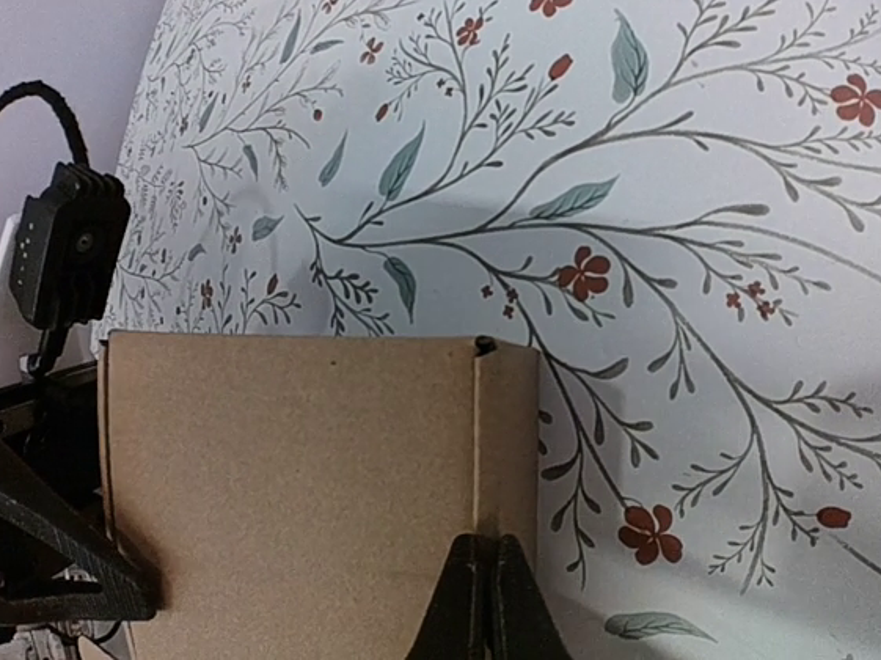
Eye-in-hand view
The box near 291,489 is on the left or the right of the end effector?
left
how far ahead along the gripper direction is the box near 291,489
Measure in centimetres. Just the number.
0.9
